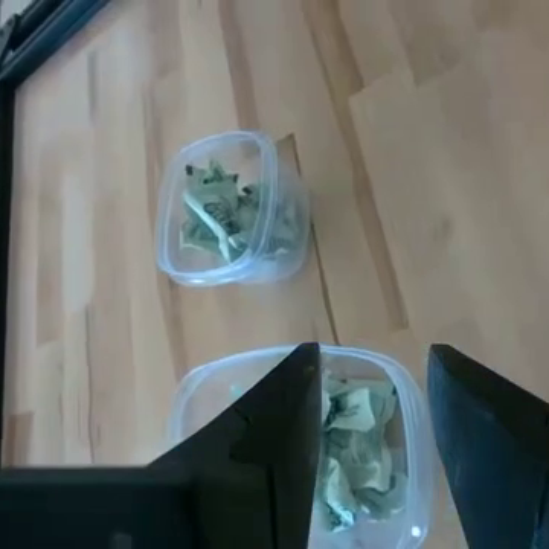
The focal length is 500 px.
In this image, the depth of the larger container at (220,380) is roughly 0.322 metres.
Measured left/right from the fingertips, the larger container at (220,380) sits 0.083 metres left.
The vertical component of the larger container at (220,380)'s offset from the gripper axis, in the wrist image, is 0.116 metres down.
